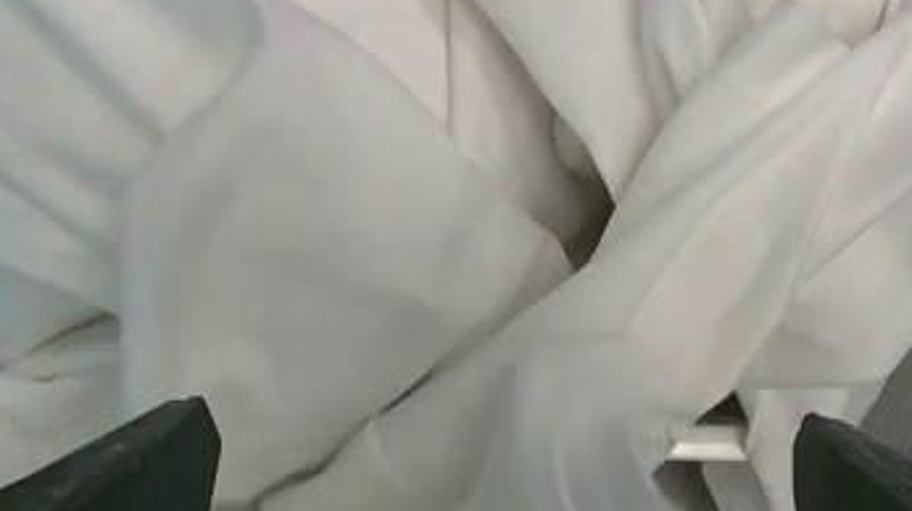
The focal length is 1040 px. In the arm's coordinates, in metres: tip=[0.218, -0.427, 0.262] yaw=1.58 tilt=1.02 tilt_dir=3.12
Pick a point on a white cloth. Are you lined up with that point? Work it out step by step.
White cloth: at (233, 88)
Spot straight below the gripper: (486, 437)
Gap right in the picture ~ -0.055 m
Gap up in the picture ~ 0.073 m
Picture right, in the arm's axes = (cos(yaw), sin(yaw)) = (cos(1.58), sin(1.58)) = (-0.009, 1.000)
Picture up, in the arm's axes = (-sin(yaw), cos(yaw)) = (-1.000, -0.009)
Move = gap right * picture right + gap up * picture up = -0.055 * (-0.009, 1.000) + 0.073 * (-1.000, -0.009) = (-0.073, -0.056) m
Target = tip + move = (0.218, -0.427) + (-0.073, -0.056) = (0.145, -0.483) m
Length of the move = sqrt((-0.073)**2 + (-0.056)**2) = 0.092 m
Lined up (within 0.02 m)? 0.092 >= 0.02, so no
